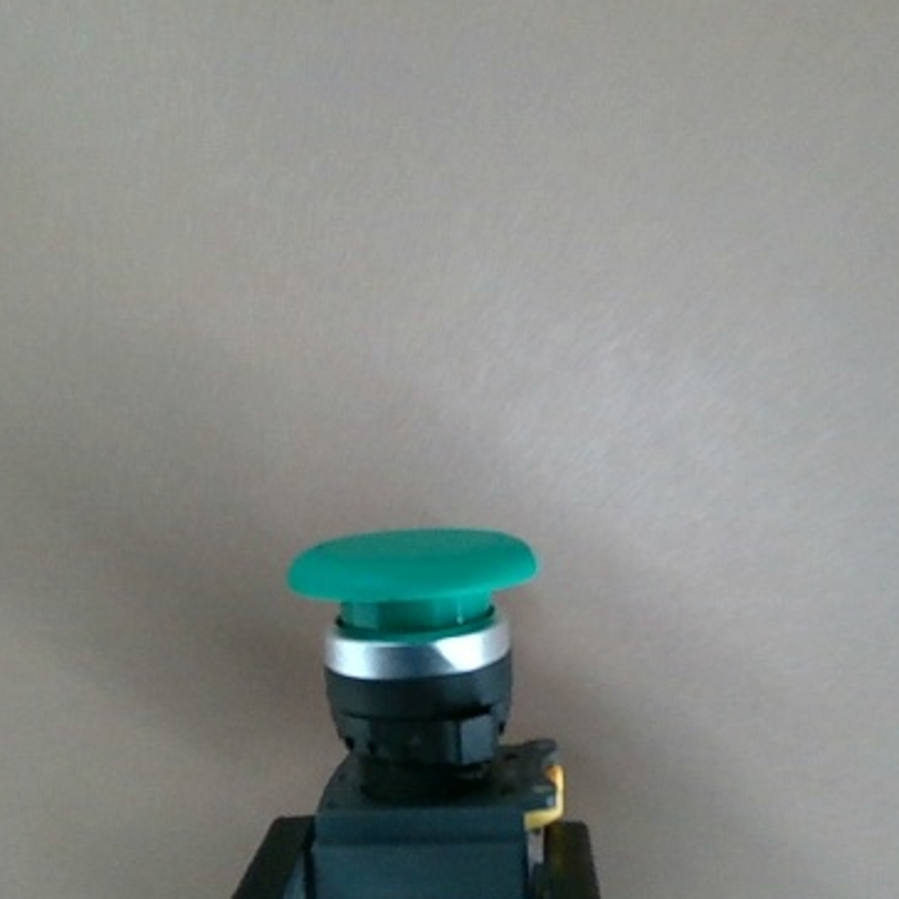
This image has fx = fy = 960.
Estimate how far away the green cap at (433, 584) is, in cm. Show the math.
Real size ≈ 3.4 cm
Opposite edges: (290, 584), (517, 584)
Apparent size = 517 - 290 = 227 px
Distance = focal length × real size / apparent size = 960 × 3.4 / 227 = 14.4 cm
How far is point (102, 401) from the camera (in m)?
0.212
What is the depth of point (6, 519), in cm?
21.3
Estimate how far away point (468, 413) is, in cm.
21.1
